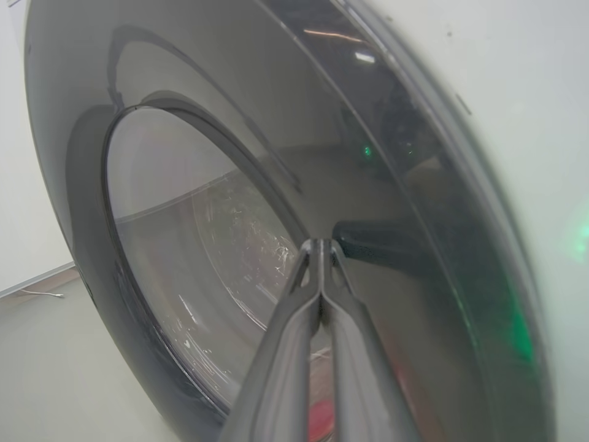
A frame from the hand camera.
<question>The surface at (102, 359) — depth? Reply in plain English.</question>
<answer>It's about 689mm away.</answer>
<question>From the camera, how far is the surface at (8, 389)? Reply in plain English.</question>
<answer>614mm.</answer>
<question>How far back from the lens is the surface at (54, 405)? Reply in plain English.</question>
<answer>Estimated at 591mm.</answer>
